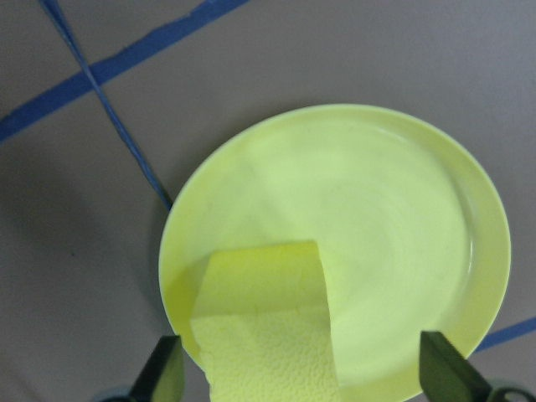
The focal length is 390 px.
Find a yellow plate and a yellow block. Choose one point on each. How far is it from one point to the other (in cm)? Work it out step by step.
Yellow plate: pixel (435, 227), depth ~ 22.1 cm
Yellow block: pixel (268, 322), depth ~ 17.1 cm
Offset across the image ~ 10.3 cm
Depth offset = 22.1 - 17.1 = 5.0 cm
Distance = sqrt(offset across the image**2 + depth offset**2) = sqrt(10.3**2 + 5.0**2) = 11.4 cm
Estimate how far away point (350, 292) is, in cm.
23.5
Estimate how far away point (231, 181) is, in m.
0.210
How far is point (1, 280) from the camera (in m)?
0.242
